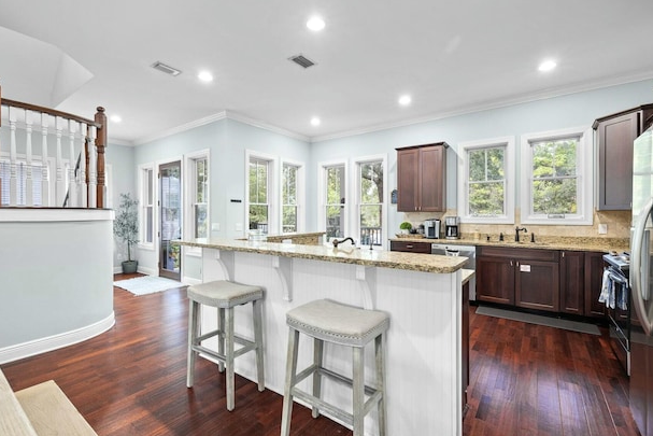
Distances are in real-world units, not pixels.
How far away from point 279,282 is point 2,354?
8.69ft

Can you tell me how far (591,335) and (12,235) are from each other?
5889 millimetres

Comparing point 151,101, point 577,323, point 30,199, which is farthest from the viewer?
point 151,101

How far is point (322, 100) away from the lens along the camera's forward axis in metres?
4.58

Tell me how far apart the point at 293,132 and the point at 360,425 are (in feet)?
18.2

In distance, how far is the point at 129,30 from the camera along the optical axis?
2.84 m

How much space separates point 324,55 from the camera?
328 centimetres

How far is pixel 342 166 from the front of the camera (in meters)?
6.36

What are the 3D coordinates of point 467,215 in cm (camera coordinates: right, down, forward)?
(220, -3, 493)

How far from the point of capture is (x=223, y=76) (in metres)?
3.79

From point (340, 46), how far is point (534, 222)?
351cm

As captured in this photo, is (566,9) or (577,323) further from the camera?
(577,323)

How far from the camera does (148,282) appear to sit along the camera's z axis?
226 inches

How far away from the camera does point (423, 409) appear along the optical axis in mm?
1676

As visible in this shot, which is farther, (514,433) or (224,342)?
(224,342)

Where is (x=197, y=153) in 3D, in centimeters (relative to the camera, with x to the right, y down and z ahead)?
(-226, -113, 546)

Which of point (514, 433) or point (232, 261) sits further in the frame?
point (232, 261)

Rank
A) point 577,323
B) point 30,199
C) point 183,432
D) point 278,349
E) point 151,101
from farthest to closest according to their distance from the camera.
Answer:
point 151,101 > point 577,323 > point 30,199 > point 278,349 > point 183,432

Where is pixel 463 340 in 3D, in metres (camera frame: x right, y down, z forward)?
(0.82, 0.74, 1.89)

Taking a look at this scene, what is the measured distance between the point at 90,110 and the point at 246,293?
478 cm

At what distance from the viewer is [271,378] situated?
2.36 metres

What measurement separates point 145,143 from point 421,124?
18.4 feet

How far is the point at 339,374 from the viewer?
6.55 ft
